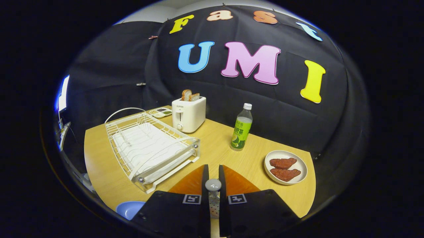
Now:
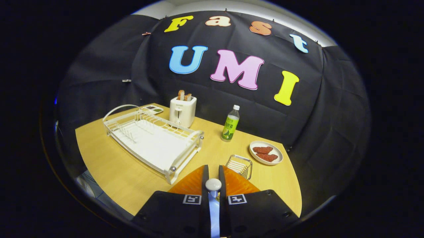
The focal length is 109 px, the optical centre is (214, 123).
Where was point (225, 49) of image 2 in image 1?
[233, 41]
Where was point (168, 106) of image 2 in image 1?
hidden
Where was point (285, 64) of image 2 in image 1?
[306, 53]
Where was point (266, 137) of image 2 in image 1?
[290, 144]
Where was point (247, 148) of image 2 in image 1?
[261, 161]
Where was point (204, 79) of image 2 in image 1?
[215, 76]
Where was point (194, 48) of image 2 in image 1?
[200, 44]
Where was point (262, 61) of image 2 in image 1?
[278, 50]
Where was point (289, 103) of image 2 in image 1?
[318, 100]
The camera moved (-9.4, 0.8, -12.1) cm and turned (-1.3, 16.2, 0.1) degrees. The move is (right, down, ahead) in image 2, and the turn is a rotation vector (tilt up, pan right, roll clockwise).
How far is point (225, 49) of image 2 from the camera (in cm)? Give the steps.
Same point in image 1: (233, 41)
Lens distortion: too large to triangulate
Estimated depth: about 59.0 cm
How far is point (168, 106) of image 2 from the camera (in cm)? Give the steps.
Same point in image 1: hidden, so can't triangulate
Estimated depth: about 84.8 cm
